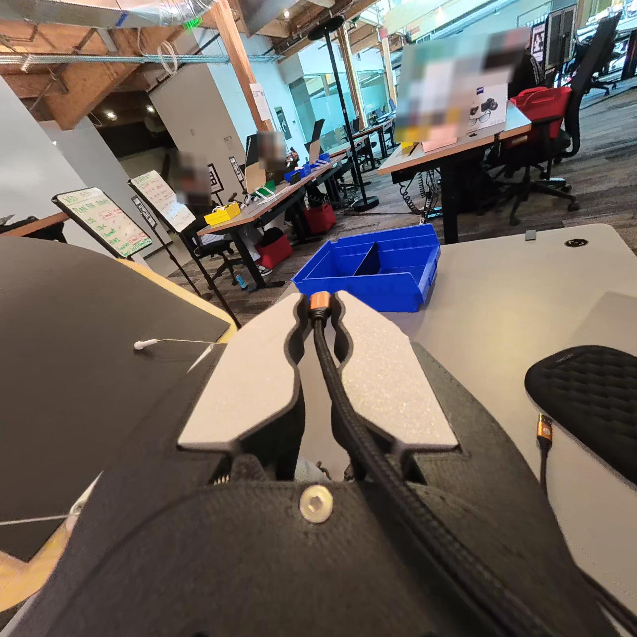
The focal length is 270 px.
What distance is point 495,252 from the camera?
0.611 meters

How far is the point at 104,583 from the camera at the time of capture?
40mm

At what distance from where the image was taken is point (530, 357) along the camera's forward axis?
38.3cm

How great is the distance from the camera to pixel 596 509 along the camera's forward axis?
0.246m

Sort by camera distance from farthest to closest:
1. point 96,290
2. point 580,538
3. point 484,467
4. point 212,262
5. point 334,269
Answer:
point 212,262 → point 334,269 → point 96,290 → point 580,538 → point 484,467

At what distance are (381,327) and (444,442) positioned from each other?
46 millimetres

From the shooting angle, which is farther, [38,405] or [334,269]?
[334,269]

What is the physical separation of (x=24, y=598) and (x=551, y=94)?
2778mm

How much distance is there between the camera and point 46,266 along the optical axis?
372 mm

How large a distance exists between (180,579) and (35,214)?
488.0 centimetres

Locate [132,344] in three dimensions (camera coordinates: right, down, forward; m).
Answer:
(-0.234, 0.033, 0.335)

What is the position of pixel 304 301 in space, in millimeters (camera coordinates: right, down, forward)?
(-6, -8, 118)

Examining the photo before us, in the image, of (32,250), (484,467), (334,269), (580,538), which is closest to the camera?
(484,467)

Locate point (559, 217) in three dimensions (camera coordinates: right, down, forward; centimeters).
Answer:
(178.1, -74.4, 197.4)

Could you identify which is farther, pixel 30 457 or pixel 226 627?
pixel 30 457

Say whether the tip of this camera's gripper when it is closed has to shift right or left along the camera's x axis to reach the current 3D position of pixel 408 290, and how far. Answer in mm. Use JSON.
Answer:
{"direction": "right", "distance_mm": 171}

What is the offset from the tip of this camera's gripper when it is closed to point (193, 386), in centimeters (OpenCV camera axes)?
(-3.6, 3.1, -6.5)

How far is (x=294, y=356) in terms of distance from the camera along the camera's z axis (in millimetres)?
99

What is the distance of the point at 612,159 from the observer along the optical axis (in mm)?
2418

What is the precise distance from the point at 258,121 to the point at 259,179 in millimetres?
2116

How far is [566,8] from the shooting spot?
72.57 inches

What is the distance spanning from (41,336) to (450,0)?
8011mm

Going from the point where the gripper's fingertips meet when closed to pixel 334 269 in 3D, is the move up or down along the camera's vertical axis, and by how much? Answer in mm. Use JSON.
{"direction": "up", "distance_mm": 134}

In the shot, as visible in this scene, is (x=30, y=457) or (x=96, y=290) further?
(x=96, y=290)

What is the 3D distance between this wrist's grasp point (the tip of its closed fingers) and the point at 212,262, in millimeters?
4744

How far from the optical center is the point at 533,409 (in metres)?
0.330

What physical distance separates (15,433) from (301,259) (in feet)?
9.853
